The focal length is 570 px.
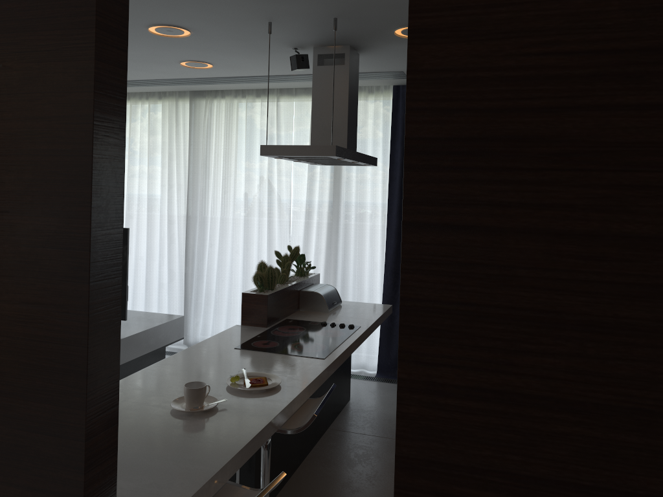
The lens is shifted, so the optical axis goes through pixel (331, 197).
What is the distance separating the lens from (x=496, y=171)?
3.15ft

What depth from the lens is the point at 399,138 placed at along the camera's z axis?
16.3 ft

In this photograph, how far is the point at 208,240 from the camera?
5644 millimetres

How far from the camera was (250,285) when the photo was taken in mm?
5480

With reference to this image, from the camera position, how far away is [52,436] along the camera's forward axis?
4.02 ft

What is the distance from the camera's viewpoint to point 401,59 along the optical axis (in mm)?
4007

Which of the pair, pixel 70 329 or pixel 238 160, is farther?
pixel 238 160

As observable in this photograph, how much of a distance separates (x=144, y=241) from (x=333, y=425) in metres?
2.97

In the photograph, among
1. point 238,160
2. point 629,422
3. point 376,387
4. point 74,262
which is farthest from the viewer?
point 238,160

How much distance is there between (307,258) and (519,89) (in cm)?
442

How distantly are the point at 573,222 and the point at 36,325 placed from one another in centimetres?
110

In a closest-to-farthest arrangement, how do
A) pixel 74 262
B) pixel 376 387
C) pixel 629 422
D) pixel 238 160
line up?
1. pixel 629 422
2. pixel 74 262
3. pixel 376 387
4. pixel 238 160

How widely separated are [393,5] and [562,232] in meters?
2.19

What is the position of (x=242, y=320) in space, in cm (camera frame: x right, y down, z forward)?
(-55, 76, 357)

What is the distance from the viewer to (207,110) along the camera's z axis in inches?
220

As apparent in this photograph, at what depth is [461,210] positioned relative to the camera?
98 centimetres

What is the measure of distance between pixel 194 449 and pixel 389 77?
3.43m

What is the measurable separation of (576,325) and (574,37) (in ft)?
1.53

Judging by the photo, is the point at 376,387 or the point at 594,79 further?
the point at 376,387

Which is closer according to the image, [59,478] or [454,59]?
[454,59]

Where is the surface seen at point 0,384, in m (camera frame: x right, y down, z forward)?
(-0.73, 0.41, 1.27)

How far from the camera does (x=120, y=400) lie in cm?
226

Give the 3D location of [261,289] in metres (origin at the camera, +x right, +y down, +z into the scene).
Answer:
(-0.44, 0.58, 3.61)
